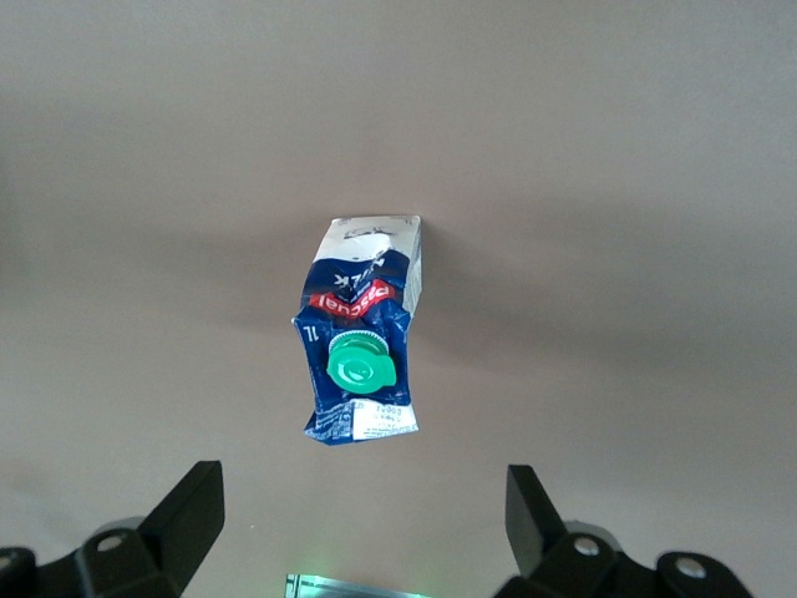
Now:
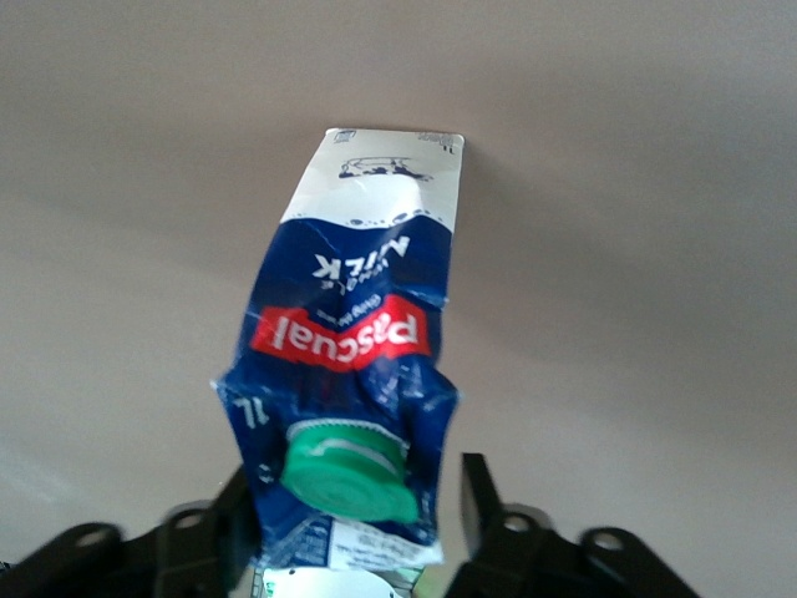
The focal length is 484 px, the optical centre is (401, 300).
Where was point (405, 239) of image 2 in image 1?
[382, 259]
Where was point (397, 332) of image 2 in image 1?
[379, 291]
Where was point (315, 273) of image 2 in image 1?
[335, 282]
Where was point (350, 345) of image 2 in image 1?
[357, 308]
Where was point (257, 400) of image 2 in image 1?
[313, 327]
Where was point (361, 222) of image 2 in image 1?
[358, 258]
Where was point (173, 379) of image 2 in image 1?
[217, 425]
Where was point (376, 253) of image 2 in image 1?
[367, 270]
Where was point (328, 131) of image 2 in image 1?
[333, 220]
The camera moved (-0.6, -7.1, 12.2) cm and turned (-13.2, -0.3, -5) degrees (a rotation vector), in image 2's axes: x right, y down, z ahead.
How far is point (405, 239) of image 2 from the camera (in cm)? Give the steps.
In image 1: (382, 259)
Lens distortion: small
With the camera's turn undone = (382, 259) rotated by (13.2, 0.3, 5) degrees = (393, 141)
Parallax in y = 141 − 239 = -98 px
Pixels from centre = 141 − 300 = -159 px
Depth = (focal length × move down − pixels from centre × move ahead) ÷ parallax = (484 × (-7.1) − (-159) × 12.2) ÷ (-98) = (-3436.4 − (-1939.8)) ÷ (-98) = -1496.6 ÷ (-98) = 15.3 cm
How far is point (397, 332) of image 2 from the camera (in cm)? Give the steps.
In image 1: (379, 291)
Lens distortion: small
With the camera's turn undone = (379, 291) rotated by (13.2, 0.3, 5) degrees = (387, 175)
Parallax in y = 175 − 332 = -157 px
Pixels from centre = 175 − 300 = -125 px
Depth = (focal length × move down − pixels from centre × move ahead) ÷ parallax = (484 × (-7.1) − (-125) × 12.2) ÷ (-157) = (-3436.4 − (-1525)) ÷ (-157) = -1911.4 ÷ (-157) = 12.2 cm
